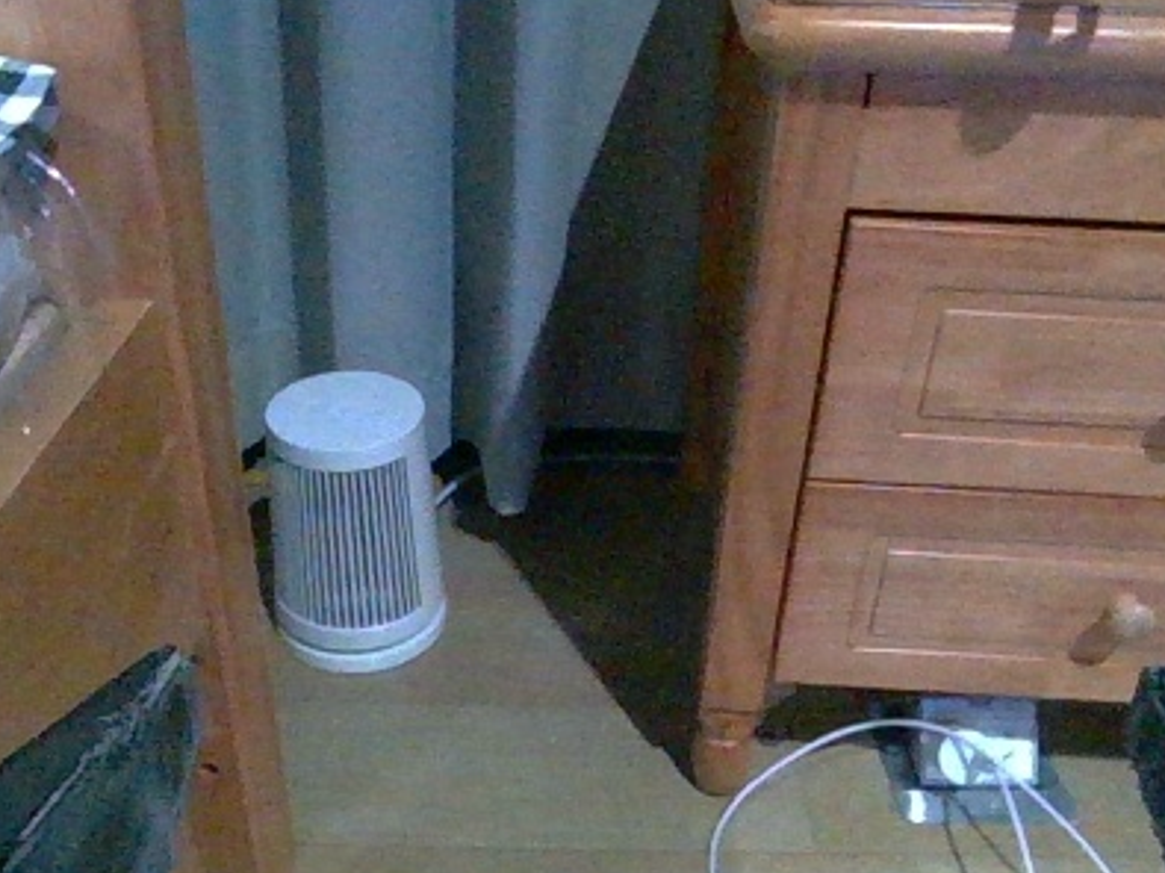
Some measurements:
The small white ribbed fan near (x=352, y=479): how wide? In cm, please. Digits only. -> 11
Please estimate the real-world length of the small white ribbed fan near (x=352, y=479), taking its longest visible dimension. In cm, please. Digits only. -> 22
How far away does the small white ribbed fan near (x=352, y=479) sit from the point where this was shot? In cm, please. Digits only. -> 79
